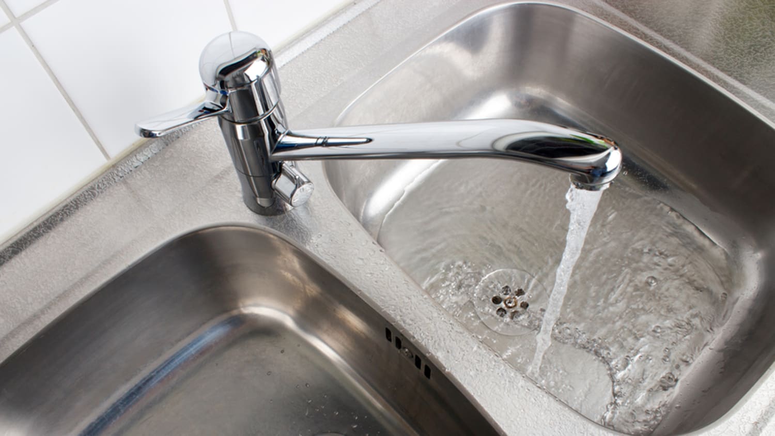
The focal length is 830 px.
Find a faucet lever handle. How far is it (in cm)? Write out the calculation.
Location: (226, 86)
Endpoints: (145, 137), (271, 55)
Apparent size = √((271 − 145)² + (137 − 55)²) = 150 px
True size ≈ 9.8 cm
Depth = focal length × true size ÷ apparent size = 830 × 9.8 ÷ 150 = 54.2 cm
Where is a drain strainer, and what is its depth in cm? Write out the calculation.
Location: (510, 301)
Endpoints: (474, 289), (542, 314)
Apparent size = √((542 − 474)² + (314 − 289)²) = 72 px
True size ≈ 6.3 cm
Depth = focal length × true size ÷ apparent size = 830 × 6.3 ÷ 72 = 72.6 cm
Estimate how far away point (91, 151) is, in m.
0.646
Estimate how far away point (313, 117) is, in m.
0.715
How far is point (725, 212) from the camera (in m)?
0.754
